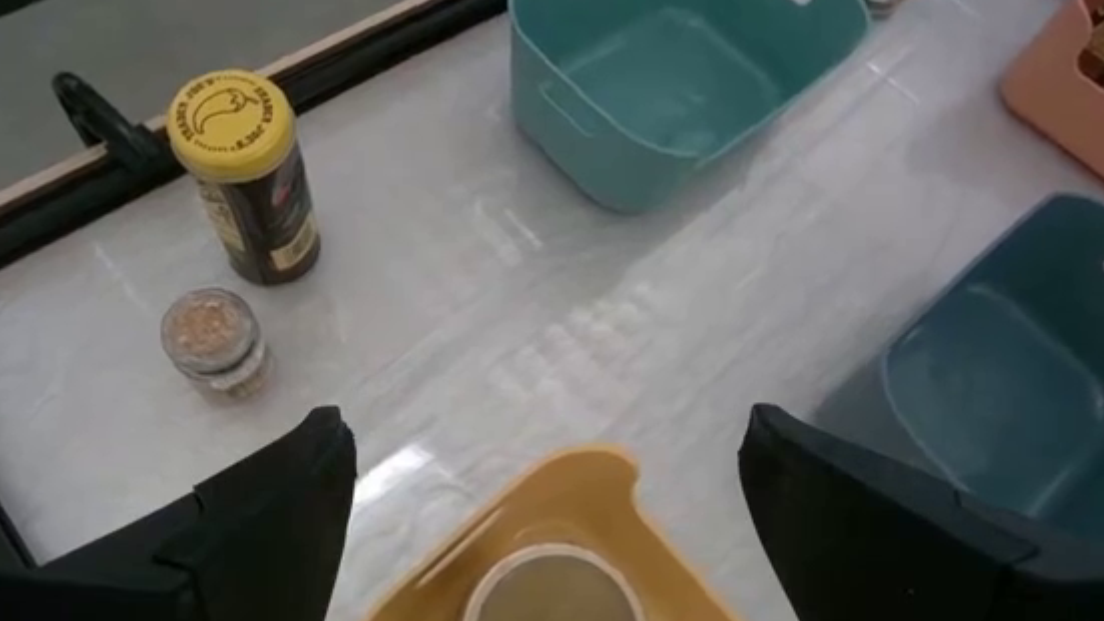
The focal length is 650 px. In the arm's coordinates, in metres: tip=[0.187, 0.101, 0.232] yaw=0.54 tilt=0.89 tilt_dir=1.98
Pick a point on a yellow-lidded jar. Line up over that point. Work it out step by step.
Yellow-lidded jar: pixel (229, 123)
Spot straight below the gripper: (438, 605)
Error right in the picture ≈ -0.101 m
Error up in the picture ≈ 0.166 m
Picture right, in the arm's axes = (cos(yaw), sin(yaw)) = (cos(0.54), sin(0.54)) = (0.858, 0.514)
Picture up, in the arm's axes = (-sin(yaw), cos(yaw)) = (-0.514, 0.858)
Move = error right × picture right + error up × picture up = -0.101 × (0.858, 0.514) + 0.166 × (-0.514, 0.858) = (-0.172, 0.091) m
Target = tip + move = (0.187, 0.101) + (-0.172, 0.091) = (0.015, 0.192) m
Distance to move = √((-0.172)² + 0.091²) = 0.195 m
Lined up before the move (within 0.02 m)? 0.195 ≥ 0.02, so no
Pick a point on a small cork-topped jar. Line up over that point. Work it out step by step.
Small cork-topped jar: pixel (211, 339)
Spot straight below the gripper: (438, 605)
Error right in the picture ≈ -0.107 m
Error up in the picture ≈ 0.100 m
Picture right, in the arm's axes = (cos(yaw), sin(yaw)) = (cos(0.54), sin(0.54)) = (0.858, 0.514)
Picture up, in the arm's axes = (-sin(yaw), cos(yaw)) = (-0.514, 0.858)
Move = error right × picture right + error up × picture up = -0.107 × (0.858, 0.514) + 0.100 × (-0.514, 0.858) = (-0.143, 0.031) m
Target = tip + move = (0.187, 0.101) + (-0.143, 0.031) = (0.044, 0.132) m
Distance to move = √((-0.143)² + 0.031²) = 0.146 m
Lined up before the move (within 0.02 m)? 0.146 ≥ 0.02, so no
